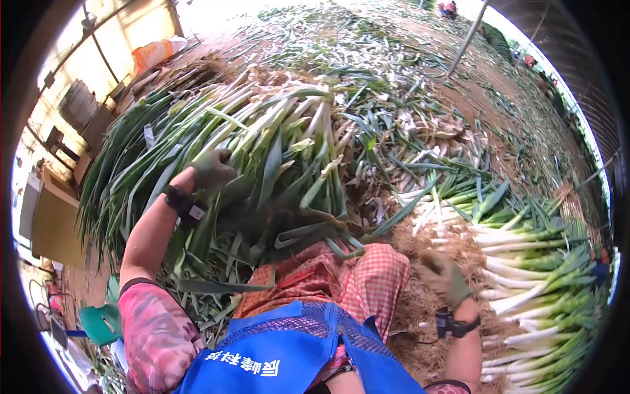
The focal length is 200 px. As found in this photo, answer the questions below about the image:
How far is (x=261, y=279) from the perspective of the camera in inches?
20.87

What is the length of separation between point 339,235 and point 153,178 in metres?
0.63

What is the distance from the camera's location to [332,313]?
0.36 m

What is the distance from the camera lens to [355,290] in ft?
1.59

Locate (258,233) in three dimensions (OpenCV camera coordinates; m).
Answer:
(-0.155, 0.079, 0.493)

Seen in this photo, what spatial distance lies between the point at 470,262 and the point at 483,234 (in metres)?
0.15

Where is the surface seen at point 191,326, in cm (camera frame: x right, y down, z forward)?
(-16.7, 16.2, 18.6)

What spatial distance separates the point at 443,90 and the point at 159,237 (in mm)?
2191

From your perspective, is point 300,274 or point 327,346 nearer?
point 327,346

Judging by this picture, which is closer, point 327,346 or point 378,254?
point 327,346

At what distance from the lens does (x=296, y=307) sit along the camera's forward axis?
32.9 cm

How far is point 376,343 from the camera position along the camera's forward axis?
0.851 ft

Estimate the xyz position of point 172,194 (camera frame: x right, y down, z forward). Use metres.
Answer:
(-0.251, -0.014, 0.278)

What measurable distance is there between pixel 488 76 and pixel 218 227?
13.797 feet

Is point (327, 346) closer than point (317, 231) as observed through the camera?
Yes

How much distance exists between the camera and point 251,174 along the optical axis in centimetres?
47.7

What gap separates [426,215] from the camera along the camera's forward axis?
825 millimetres

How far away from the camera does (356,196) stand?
1009 mm

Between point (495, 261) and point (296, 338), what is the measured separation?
0.59 meters

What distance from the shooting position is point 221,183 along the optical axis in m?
0.39

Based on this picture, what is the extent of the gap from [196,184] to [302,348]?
325mm
